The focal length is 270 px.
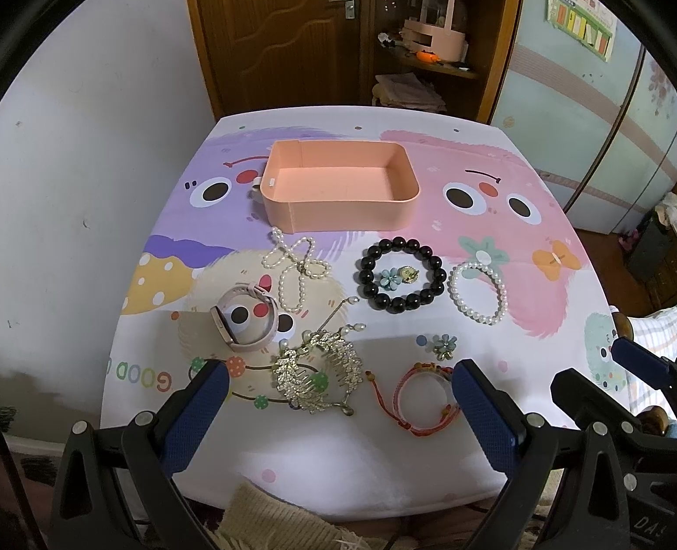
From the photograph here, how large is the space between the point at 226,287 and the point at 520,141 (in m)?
1.19

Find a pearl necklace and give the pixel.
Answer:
(295, 269)

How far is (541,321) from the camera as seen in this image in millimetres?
240

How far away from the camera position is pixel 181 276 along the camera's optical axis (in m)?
0.27

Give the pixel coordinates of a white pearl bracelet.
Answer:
[479, 291]

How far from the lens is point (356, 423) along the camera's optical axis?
19.4 centimetres

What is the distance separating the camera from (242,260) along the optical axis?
0.28m

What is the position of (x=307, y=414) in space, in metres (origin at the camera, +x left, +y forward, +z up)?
(0.025, 0.198, -0.113)

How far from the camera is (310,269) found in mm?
274

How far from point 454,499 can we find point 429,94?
1387mm

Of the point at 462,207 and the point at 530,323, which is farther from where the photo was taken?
the point at 462,207

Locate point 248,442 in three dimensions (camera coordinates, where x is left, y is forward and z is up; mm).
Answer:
(75, 182, -138)

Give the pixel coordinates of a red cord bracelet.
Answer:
[422,398]

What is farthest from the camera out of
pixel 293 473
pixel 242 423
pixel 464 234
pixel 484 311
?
pixel 464 234

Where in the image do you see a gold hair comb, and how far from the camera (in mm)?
(317, 370), 219 mm

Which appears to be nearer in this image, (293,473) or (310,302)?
(293,473)

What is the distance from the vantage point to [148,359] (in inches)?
8.50

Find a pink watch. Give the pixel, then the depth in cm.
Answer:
(245, 322), 24.2 cm

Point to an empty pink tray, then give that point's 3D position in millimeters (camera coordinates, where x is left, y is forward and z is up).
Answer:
(339,213), at (-1, 278, 64)

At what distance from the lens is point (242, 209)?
12.77 inches

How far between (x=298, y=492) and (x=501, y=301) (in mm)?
270

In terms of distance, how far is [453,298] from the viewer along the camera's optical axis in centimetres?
25.6

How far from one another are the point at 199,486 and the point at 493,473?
26.0 centimetres
